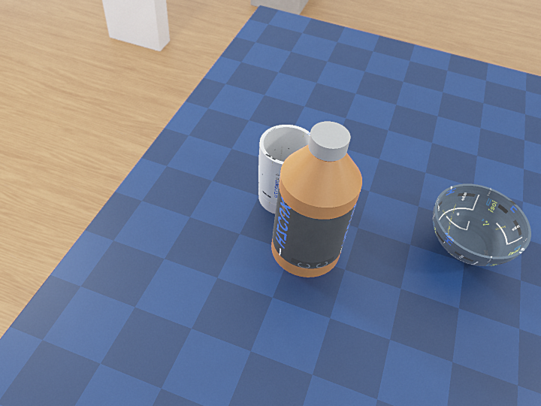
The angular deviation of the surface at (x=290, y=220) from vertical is 0°.
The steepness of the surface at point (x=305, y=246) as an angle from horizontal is 90°.
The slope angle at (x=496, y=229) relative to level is 51°.
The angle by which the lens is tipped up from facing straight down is 40°.
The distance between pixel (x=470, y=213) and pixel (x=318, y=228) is 0.196 meters.
